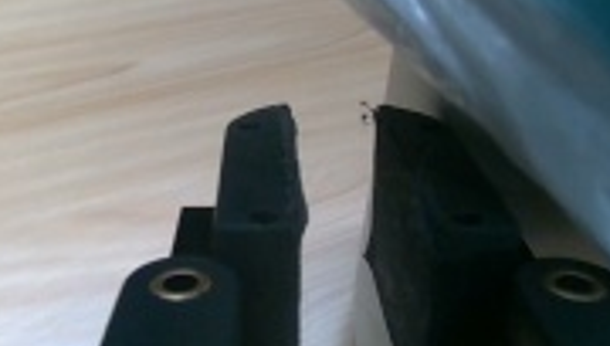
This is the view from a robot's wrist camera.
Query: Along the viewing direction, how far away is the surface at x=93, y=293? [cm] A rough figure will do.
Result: 20 cm
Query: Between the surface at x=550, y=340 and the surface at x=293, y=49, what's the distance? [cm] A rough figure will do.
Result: 20 cm
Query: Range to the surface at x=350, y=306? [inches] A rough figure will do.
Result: 8 in
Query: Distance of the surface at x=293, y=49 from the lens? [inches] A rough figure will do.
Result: 10 in
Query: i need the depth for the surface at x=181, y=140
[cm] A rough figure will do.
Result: 23 cm
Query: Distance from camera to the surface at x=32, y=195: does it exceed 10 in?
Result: No
